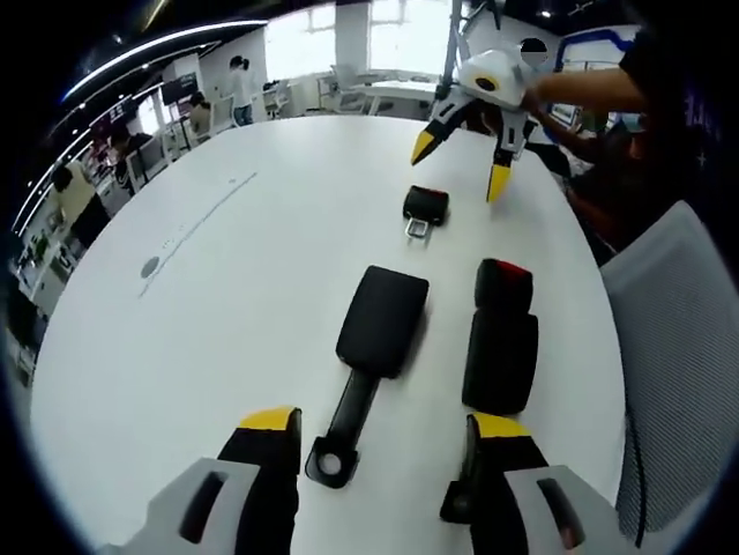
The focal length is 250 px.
The camera sees point <191, 322> at a depth of 18.6 cm.
From the camera's viewpoint, the closer of point <456, 417> and point <547, 285> is point <456, 417>.
From the lens, point <380, 412> is about 15.3 cm away.
Between point <448, 117> and point <321, 121>, the greater distance from the camera belongs to point <321, 121>.
From where the picture was taken, point <225, 274> is about 22.0 cm away.
The Euclidean distance from point <225, 274> to point <380, 412> measures 20.3 cm.
The direct distance between point <547, 285> and point <321, 121> works out to 68.8 cm.
